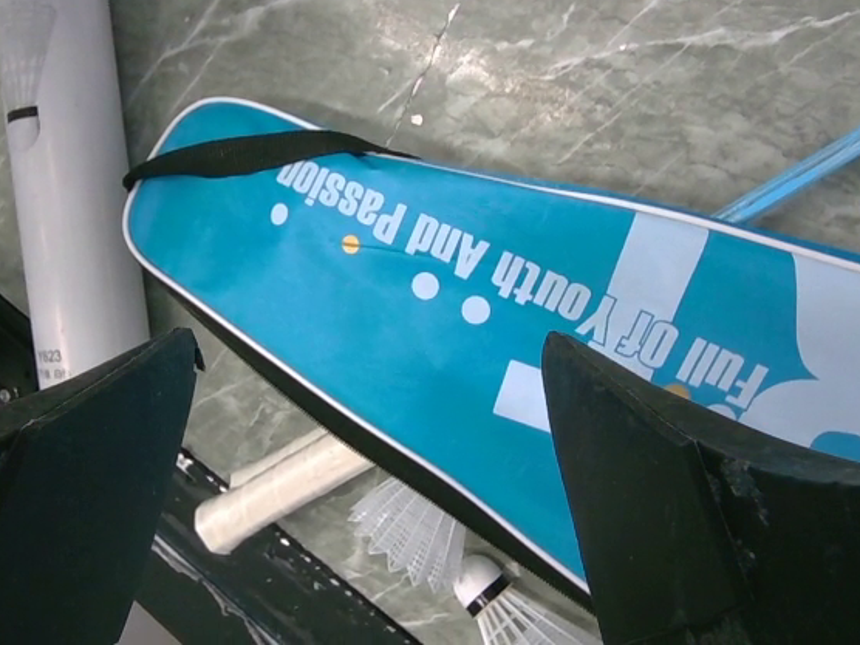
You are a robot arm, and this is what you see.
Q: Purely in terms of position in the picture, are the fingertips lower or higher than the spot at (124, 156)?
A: lower
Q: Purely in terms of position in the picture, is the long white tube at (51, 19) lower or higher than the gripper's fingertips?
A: higher
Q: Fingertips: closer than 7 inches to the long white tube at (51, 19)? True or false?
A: false
